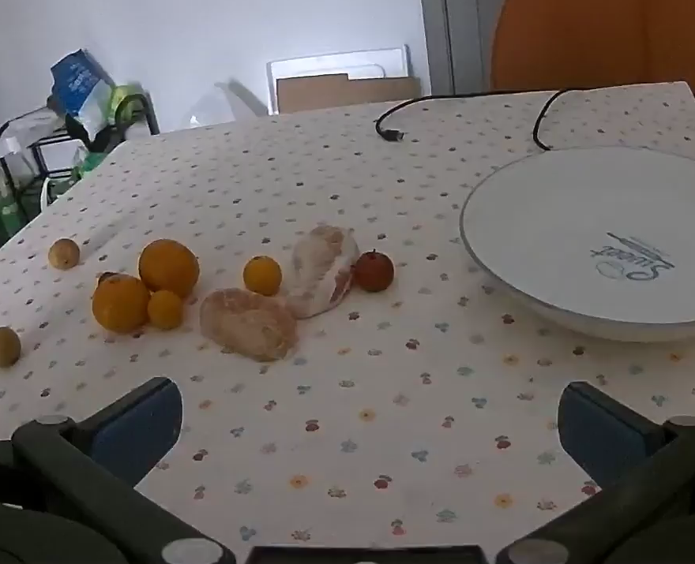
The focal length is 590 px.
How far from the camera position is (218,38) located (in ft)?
6.032

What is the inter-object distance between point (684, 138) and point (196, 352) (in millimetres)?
462

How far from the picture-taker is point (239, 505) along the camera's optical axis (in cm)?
25.8

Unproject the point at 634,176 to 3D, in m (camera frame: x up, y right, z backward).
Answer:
(0.074, 0.206, -0.383)

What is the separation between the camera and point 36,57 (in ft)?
6.484

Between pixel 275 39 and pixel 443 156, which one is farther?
pixel 275 39

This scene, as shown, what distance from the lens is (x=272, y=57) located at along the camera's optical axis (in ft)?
6.072

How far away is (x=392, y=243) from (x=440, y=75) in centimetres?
151.1

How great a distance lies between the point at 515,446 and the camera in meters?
0.257

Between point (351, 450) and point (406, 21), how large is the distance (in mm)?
1703

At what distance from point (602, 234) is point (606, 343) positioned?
96 mm

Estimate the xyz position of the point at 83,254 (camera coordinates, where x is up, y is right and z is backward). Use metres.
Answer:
(0.023, -0.248, -0.516)

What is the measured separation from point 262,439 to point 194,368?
0.082 meters

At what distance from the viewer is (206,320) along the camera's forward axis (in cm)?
35.8

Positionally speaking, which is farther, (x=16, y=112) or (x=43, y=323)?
(x=16, y=112)

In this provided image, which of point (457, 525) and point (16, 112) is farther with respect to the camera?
point (16, 112)

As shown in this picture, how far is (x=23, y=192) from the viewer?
82.10 inches

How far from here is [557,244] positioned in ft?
1.144

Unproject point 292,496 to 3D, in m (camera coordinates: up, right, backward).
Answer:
(-0.098, -0.025, -0.257)

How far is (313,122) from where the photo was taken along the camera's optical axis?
0.685 m

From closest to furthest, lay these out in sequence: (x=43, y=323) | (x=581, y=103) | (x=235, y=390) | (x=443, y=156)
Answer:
(x=235, y=390)
(x=43, y=323)
(x=443, y=156)
(x=581, y=103)

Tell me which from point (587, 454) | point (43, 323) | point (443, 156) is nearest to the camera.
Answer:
point (587, 454)

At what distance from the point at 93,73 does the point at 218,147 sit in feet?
4.987
